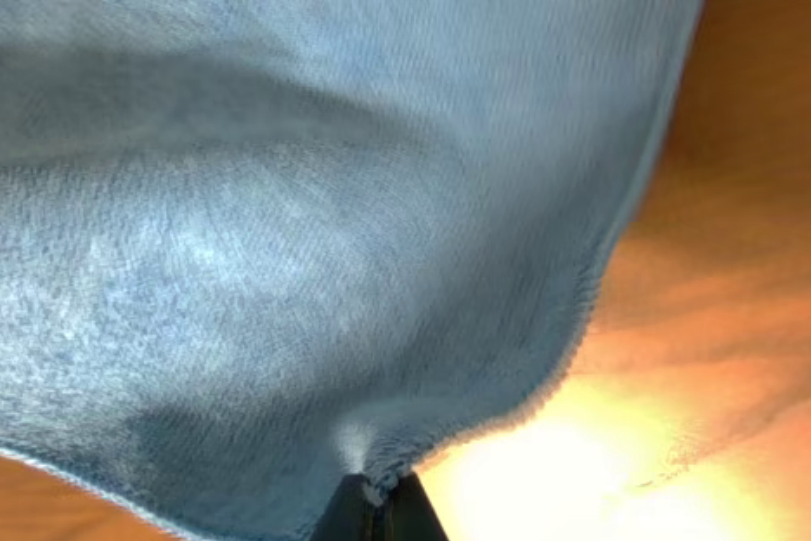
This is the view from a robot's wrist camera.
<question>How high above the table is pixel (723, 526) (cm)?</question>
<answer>0.0 centimeters</answer>
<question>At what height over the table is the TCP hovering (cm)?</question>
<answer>9.6 centimeters</answer>
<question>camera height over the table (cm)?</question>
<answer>17.6 centimeters</answer>
